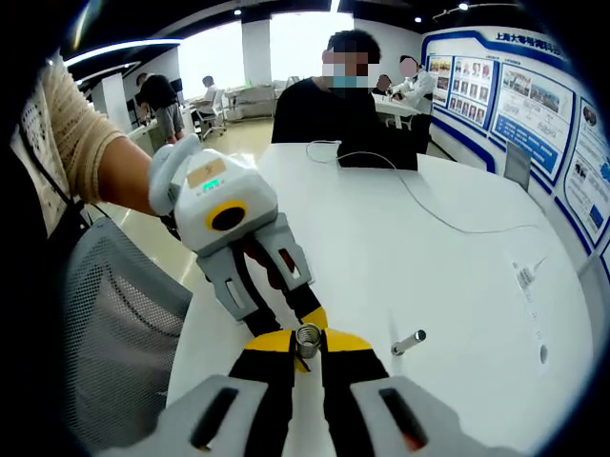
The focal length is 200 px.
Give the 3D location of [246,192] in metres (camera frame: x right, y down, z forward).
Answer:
(-0.037, -0.025, 0.112)

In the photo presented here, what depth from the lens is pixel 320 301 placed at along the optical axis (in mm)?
235

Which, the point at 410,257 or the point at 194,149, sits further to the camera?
the point at 410,257

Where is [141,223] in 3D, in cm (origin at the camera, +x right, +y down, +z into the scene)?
(-185.7, -13.4, 165.6)

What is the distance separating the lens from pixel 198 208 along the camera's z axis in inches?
3.92

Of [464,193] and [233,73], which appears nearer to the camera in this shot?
[464,193]

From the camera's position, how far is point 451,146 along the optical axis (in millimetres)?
2467

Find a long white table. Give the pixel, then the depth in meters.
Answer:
(457, 257), 0.275 meters

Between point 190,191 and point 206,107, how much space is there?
3962 mm

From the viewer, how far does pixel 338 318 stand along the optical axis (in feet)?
0.716

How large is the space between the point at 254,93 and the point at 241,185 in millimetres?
4643

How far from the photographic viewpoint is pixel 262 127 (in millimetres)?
3508

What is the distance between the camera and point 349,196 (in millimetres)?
388

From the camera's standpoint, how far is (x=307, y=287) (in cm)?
15.7

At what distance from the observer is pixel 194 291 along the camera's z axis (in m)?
0.239

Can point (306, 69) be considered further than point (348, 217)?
Yes

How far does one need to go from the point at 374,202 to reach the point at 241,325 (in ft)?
1.035

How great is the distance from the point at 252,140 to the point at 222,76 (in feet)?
7.265
